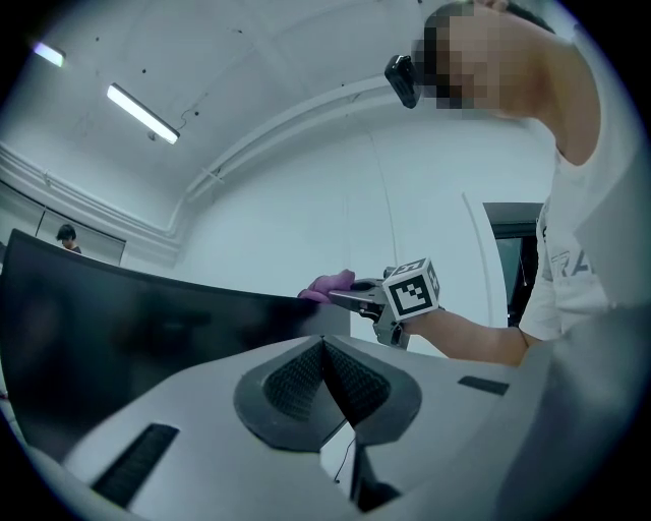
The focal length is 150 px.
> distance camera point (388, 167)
1.07 m
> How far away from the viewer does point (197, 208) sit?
2.55 m
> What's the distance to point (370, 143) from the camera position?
1.22 m
